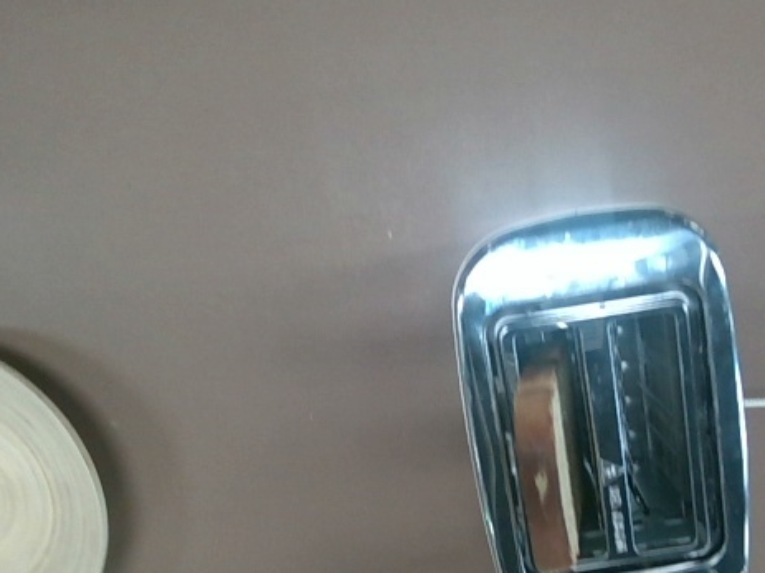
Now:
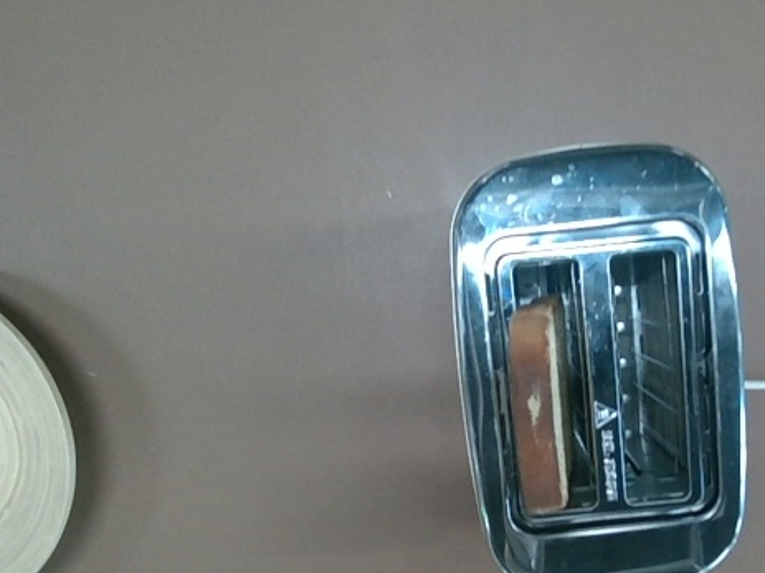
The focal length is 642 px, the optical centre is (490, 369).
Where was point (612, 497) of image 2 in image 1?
[621, 549]
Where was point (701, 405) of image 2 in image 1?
[705, 456]
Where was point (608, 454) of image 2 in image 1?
[616, 508]
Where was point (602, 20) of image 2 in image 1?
[593, 47]
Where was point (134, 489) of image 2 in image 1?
[164, 530]
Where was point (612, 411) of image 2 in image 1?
[618, 468]
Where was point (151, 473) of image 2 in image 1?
[178, 514]
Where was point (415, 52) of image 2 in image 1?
[407, 91]
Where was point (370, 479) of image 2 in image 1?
[389, 511]
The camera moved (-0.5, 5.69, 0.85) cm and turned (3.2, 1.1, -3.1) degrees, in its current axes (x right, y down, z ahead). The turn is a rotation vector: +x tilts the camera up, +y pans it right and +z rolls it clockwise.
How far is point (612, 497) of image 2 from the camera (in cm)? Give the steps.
In image 1: (621, 549)
Lens distortion: small
Corrected for the turn = (621, 549) rotated by (-3.2, -1.1, 3.1) degrees = (599, 594)
Shift in y = 594 - 497 = 97 px
Pixels from centre = 594 - 369 = 225 px
Depth = (focal length · move down - pixels from centre · move ahead) / shift = (642 · 5.69 - 225 · 0.85) / 97 = (3652.98 - 191.25) / 97 = 3461.73 / 97 = 35.7 cm
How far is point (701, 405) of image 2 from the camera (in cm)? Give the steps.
In image 1: (705, 456)
Lens distortion: small
Corrected for the turn = (705, 456) rotated by (-3.2, -1.1, 3.1) degrees = (687, 503)
Shift in y = 503 - 405 = 98 px
Pixels from centre = 503 - 369 = 134 px
Depth = (focal length · move down - pixels from centre · move ahead) / shift = (642 · 5.69 - 134 · 0.85) / 98 = (3652.98 - 113.9) / 98 = 3539.08 / 98 = 36.1 cm
